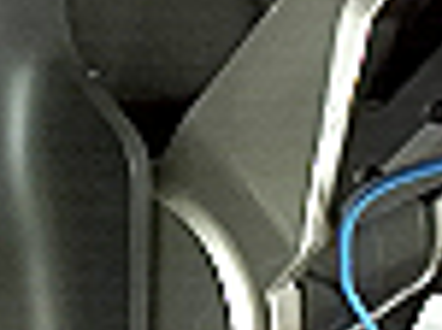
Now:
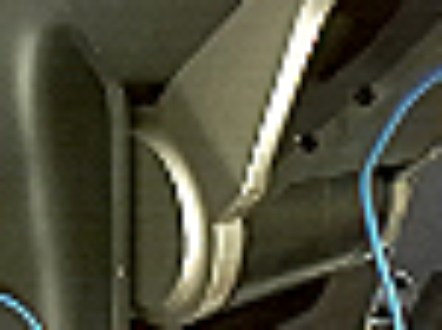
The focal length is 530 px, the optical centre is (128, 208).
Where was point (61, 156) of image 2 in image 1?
[63, 221]
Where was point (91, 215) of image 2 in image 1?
[103, 291]
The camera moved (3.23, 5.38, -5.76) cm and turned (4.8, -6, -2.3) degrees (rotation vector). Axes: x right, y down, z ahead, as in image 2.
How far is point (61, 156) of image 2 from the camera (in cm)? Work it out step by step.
Match in image 1: (63, 221)
Lens distortion: small
With the camera's turn undone = (63, 221) rotated by (-4.8, 6, 2.3) degrees = (117, 264)
Parallax in y = 264 - 156 = 108 px
Pixels from centre = 264 - 208 = 56 px
Depth = (focal length · move down - pixels from centre · move ahead) / parallax = (530 · 5.38 - 56 · (-5.76)) / 108 = (2851.4 - (-322.56)) / 108 = 3173.96 / 108 = 29.4 cm
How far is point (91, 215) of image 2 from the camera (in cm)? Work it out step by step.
Match in image 1: (103, 291)
Lens distortion: small
With the camera's turn undone = (103, 291) rotated by (-4.8, 6, 2.3) degrees = (154, 337)
Parallax in y = 337 - 215 = 122 px
Pixels from centre = 337 - 208 = 129 px
Depth = (focal length · move down - pixels from centre · move ahead) / parallax = (530 · 5.38 - 129 · (-5.76)) / 122 = (2851.4 - (-743.04)) / 122 = 3594.44 / 122 = 29.5 cm
